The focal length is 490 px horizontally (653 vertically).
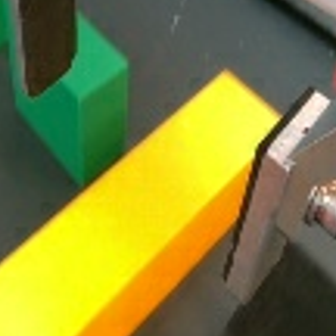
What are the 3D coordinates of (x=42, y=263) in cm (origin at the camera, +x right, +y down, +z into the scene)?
(-4.8, 2.7, 18.2)

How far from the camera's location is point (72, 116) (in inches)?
9.04

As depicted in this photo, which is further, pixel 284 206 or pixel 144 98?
pixel 144 98

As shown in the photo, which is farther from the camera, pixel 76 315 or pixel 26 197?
pixel 26 197

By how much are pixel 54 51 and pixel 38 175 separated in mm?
115

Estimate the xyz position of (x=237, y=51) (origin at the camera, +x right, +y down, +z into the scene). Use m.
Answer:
(0.043, -0.054, 0.326)

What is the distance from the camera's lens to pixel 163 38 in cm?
32.5

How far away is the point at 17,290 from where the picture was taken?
6.84 inches

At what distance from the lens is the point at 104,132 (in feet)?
0.80

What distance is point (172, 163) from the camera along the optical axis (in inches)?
8.56

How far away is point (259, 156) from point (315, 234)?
0.15 metres

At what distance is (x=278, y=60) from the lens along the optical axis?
1.068 ft

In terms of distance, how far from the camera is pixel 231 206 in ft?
0.78

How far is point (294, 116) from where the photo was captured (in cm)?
11.8

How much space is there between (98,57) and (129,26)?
0.10 meters

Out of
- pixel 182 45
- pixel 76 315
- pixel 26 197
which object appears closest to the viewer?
pixel 76 315

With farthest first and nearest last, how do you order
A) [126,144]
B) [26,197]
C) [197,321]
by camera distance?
[126,144], [26,197], [197,321]

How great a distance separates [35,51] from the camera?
14.1 centimetres

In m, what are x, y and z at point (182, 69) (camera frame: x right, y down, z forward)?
(0.008, -0.044, 0.311)

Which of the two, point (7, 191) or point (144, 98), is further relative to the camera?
point (144, 98)

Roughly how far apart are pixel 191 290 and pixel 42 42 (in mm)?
121

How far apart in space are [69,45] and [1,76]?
155mm

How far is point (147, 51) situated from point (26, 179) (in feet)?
0.35
